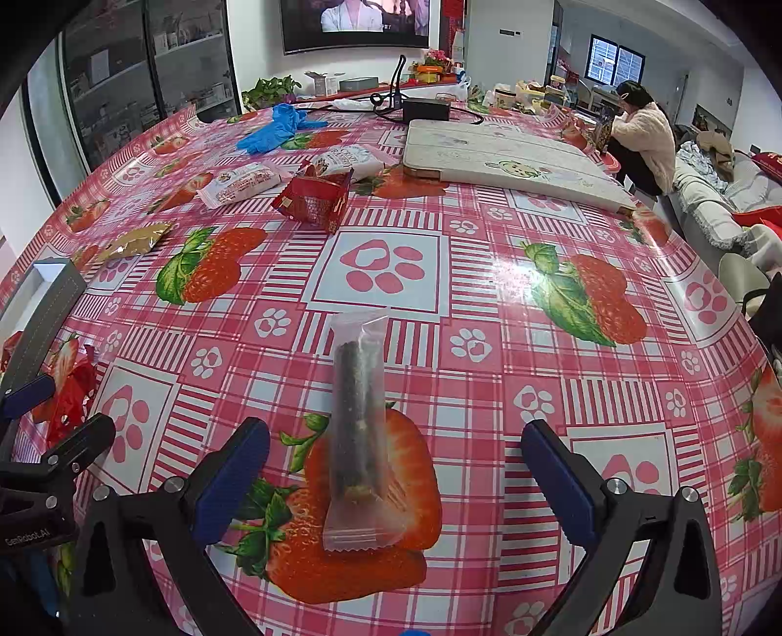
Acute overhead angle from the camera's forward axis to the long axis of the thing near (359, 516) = 2°
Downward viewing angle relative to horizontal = 52°
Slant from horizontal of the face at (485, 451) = 0°
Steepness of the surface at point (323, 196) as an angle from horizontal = 54°
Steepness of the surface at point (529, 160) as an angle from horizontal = 1°
